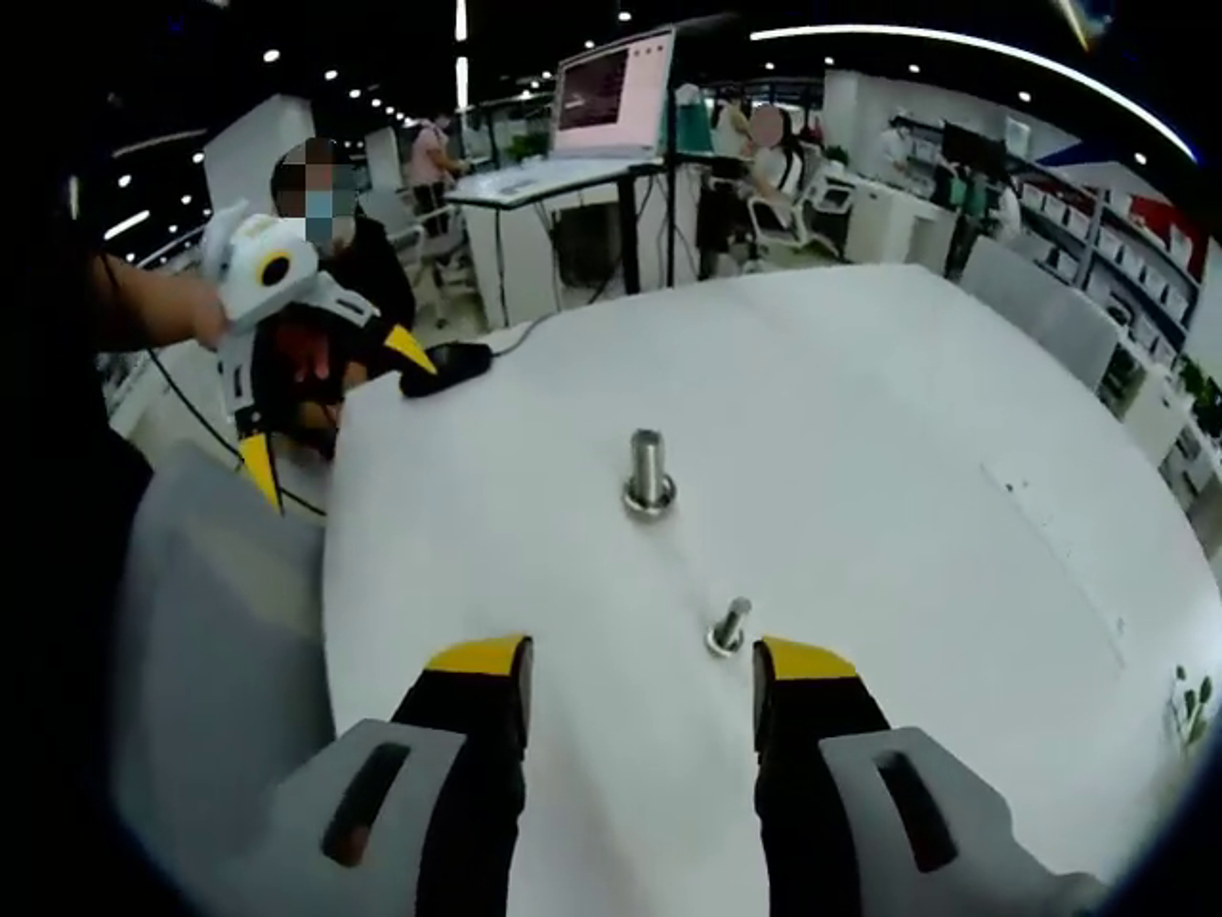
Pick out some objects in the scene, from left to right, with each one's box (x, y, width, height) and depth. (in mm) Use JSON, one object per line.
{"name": "black computer mouse", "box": [399, 342, 94, 55], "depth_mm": 404}
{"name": "white office chair", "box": [414, 204, 63, 123], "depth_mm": 2086}
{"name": "white office desk", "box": [447, 160, 252, 169], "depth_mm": 1575}
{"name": "silver metal bolt", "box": [622, 430, 56, 90], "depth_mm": 266}
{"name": "silver metal bolt", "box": [705, 598, 47, 59], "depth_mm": 200}
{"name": "white office desk", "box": [834, 172, 121, 101], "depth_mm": 2081}

